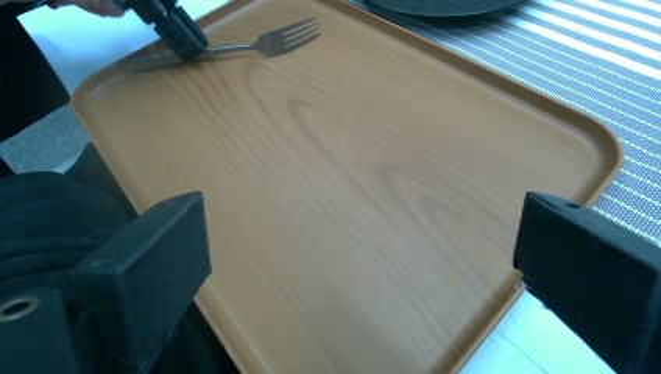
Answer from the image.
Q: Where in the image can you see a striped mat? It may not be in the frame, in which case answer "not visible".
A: x=608, y=70
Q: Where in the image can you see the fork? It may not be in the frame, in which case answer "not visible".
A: x=268, y=42
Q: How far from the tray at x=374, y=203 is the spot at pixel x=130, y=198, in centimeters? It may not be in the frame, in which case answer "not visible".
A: 17cm
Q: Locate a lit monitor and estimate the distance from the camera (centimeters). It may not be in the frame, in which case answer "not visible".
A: not visible
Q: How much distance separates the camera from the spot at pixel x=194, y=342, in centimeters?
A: 18cm
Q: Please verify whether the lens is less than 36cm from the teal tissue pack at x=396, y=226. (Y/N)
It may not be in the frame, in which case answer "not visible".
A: not visible
